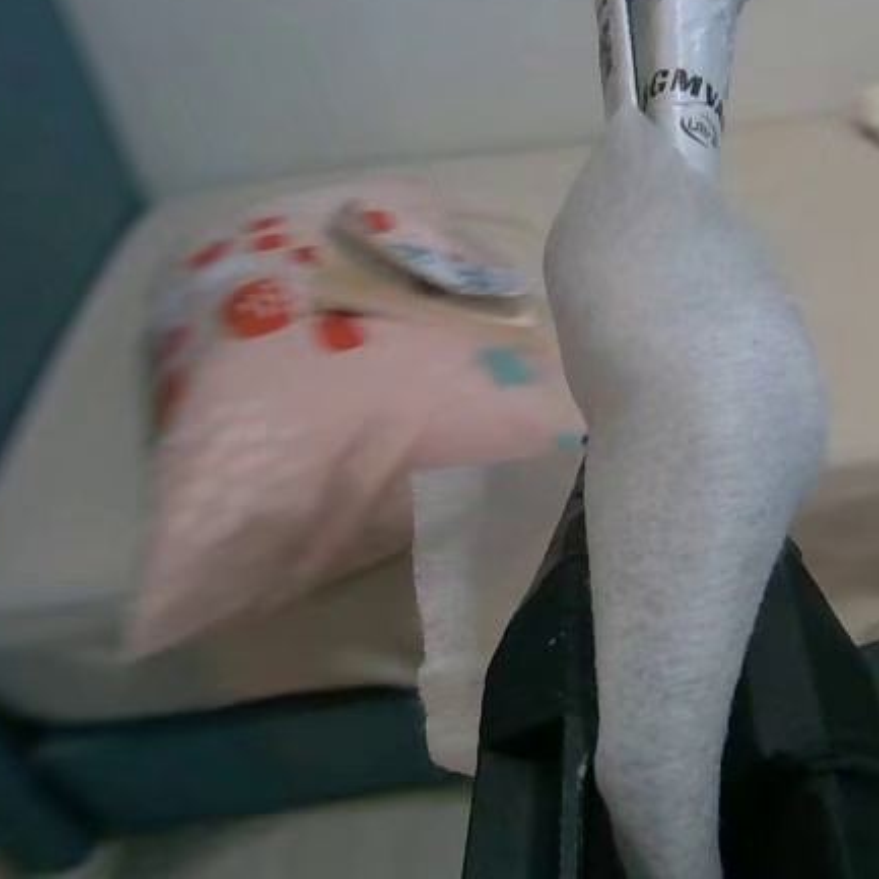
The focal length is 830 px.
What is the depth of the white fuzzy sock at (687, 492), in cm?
6.6
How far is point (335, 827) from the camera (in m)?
0.931
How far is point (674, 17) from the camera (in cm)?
11.2
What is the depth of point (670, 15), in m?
0.112
